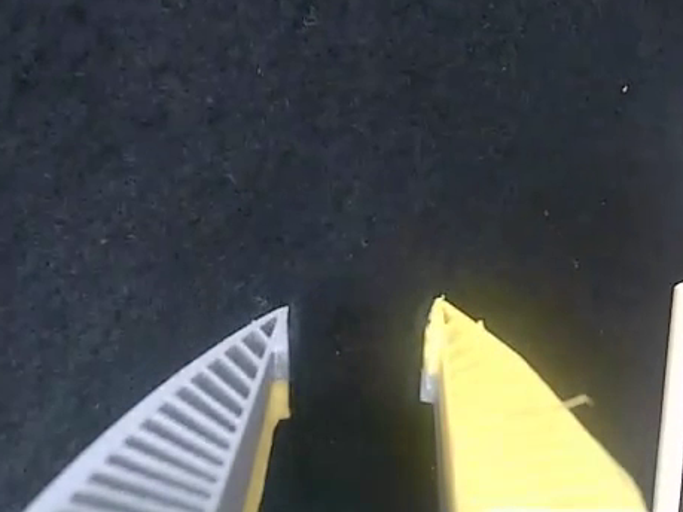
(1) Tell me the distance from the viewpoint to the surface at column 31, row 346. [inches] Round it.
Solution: 6 inches
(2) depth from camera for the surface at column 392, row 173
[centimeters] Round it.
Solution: 16 centimeters
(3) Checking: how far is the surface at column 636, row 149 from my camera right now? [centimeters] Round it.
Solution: 17 centimeters
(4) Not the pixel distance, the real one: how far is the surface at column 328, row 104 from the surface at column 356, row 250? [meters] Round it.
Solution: 0.04 meters
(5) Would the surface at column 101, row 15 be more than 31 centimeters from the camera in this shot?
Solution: No
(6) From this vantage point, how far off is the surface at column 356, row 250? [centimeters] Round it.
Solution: 16 centimeters
